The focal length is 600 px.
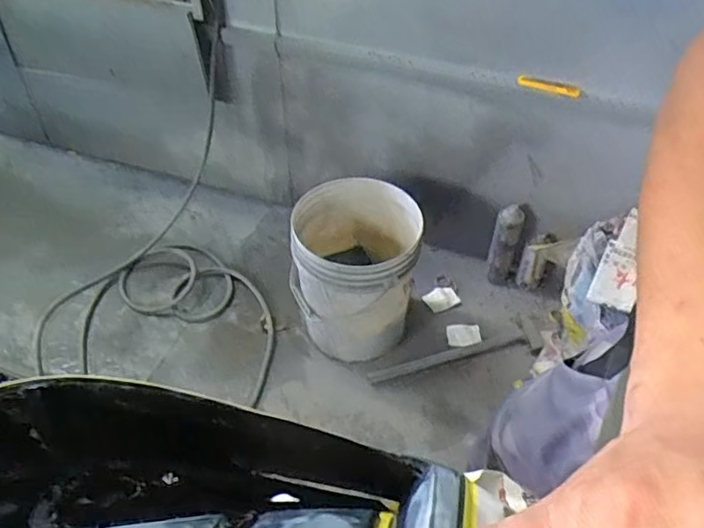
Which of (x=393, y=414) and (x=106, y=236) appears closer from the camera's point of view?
(x=393, y=414)

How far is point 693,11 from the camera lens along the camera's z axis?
126.3 cm

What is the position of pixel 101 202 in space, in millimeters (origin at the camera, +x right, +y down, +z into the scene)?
(-709, -173, 1710)

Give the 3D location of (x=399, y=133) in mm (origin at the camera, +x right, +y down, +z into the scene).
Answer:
(119, -331, 1529)

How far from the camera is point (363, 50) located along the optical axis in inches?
53.32

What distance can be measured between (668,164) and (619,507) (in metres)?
0.210

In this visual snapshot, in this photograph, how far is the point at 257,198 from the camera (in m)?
1.790

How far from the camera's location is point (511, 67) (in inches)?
54.52

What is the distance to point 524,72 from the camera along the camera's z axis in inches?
54.29

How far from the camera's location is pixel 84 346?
146.7cm

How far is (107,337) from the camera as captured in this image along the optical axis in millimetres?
1464

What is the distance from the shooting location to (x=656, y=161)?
13.48 inches

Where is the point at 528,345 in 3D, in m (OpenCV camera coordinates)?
(0.447, 0.206, 1.530)

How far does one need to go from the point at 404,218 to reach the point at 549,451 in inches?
37.25

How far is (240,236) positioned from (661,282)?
1526 millimetres

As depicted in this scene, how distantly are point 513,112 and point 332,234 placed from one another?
517 mm

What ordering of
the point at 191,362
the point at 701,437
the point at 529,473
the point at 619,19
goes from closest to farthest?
1. the point at 701,437
2. the point at 529,473
3. the point at 619,19
4. the point at 191,362

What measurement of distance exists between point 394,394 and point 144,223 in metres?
0.839

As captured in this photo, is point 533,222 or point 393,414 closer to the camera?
point 393,414

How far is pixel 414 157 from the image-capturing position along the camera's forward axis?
1.577 m

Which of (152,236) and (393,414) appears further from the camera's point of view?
(152,236)

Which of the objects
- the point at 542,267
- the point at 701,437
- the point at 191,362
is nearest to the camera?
the point at 701,437

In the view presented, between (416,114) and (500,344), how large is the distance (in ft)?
2.013
